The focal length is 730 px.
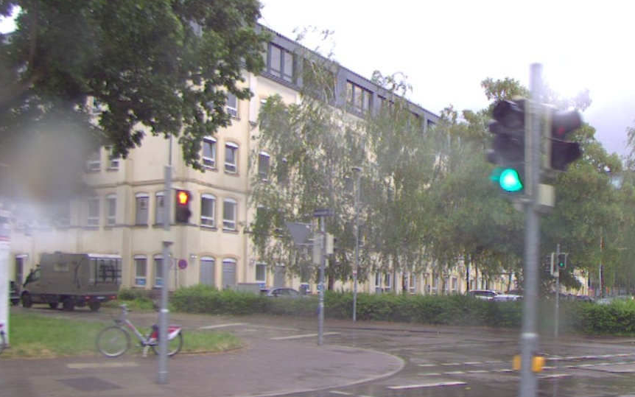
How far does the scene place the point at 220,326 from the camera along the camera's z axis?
19387 millimetres

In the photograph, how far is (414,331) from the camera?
109ft

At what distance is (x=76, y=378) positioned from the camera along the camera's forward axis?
1171cm

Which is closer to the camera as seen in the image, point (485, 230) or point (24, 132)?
point (24, 132)

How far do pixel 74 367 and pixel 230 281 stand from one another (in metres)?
28.4

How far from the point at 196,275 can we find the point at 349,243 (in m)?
11.0

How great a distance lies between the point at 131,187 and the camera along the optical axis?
49448 millimetres

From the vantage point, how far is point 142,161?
49.0m

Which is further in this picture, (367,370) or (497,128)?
(367,370)

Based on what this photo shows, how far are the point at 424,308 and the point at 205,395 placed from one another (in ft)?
76.7

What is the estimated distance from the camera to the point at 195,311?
1528 inches

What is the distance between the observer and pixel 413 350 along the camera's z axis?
3313cm

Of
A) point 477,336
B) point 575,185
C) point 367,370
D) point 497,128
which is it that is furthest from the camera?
point 477,336

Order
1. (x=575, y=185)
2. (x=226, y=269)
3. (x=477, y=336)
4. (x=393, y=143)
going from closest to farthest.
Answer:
(x=575, y=185) → (x=477, y=336) → (x=393, y=143) → (x=226, y=269)

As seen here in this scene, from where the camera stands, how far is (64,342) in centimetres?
1593

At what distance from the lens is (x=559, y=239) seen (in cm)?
2889

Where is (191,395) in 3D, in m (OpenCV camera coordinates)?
(-1.88, 2.83, 10.83)

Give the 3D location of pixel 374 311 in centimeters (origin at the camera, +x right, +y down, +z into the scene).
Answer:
(274, 522, 3453)

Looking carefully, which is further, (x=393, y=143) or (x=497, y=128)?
(x=393, y=143)

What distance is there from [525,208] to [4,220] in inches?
486

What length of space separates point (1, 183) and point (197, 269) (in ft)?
108

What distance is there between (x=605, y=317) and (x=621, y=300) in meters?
0.89

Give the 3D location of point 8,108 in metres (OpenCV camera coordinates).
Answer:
(-11.01, -3.00, 27.94)
